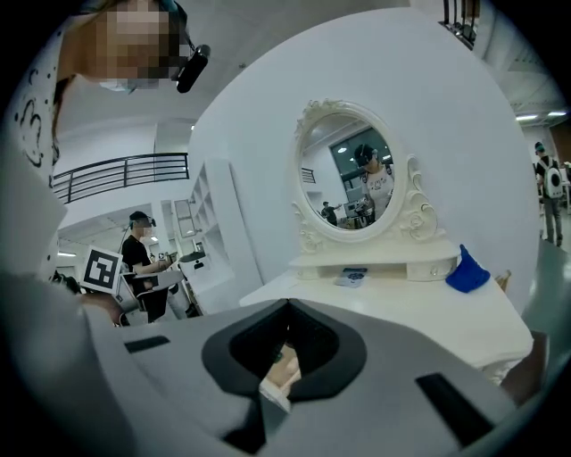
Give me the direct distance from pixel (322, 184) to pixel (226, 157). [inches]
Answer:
Approximately 48.0 in.
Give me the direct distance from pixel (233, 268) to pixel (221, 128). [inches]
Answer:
Approximately 62.5 in.
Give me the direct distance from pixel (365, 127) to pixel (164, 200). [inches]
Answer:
Approximately 145.7 in.
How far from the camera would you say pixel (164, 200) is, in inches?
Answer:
Approximately 95.0 in.
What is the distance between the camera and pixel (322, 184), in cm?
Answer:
Approximately 65.4 cm.
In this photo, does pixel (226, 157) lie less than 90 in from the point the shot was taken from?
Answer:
Yes.
